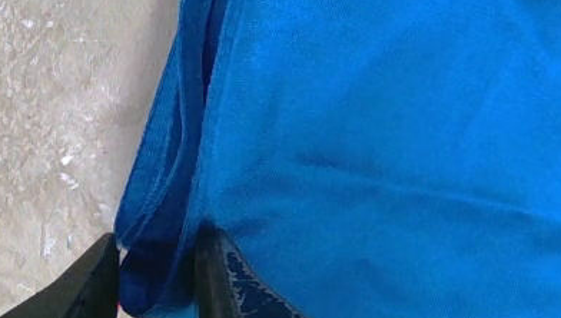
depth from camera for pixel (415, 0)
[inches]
5.9 in
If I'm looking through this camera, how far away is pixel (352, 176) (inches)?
6.3 in
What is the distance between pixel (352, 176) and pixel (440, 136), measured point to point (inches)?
0.9 in
